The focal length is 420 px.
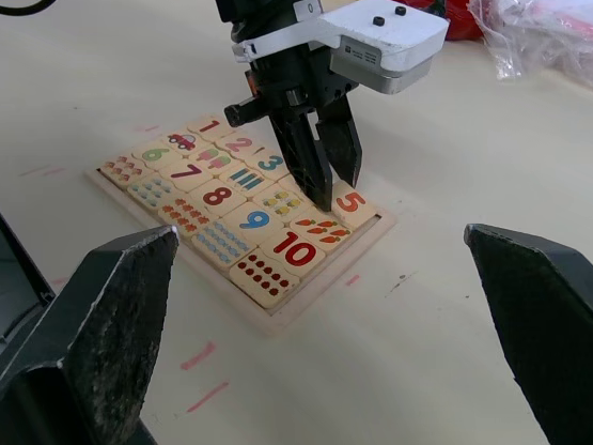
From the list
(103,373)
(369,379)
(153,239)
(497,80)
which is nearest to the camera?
(103,373)

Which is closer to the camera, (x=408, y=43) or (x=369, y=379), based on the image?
(x=408, y=43)

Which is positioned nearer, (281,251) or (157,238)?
(157,238)

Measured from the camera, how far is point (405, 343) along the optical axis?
8.90 inches

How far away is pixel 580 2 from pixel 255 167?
439 mm

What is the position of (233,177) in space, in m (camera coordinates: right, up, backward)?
(-0.048, 0.034, -0.312)

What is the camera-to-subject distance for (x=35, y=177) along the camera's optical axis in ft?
1.000

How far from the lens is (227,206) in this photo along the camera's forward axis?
288 mm

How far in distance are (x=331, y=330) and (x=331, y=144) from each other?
13.7cm

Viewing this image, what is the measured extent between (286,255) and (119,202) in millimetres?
127

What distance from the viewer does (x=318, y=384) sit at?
20.6 cm

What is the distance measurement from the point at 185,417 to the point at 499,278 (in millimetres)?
158

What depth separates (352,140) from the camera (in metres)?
0.287

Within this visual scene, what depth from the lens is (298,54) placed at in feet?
0.751

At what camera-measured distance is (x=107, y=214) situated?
0.922 ft

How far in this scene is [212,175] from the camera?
31.2 cm

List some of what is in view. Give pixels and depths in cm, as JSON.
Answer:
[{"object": "puzzle board", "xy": [292, 317], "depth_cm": 23.2}]

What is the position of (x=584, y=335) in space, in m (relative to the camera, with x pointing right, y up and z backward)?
(0.044, -0.017, -0.065)
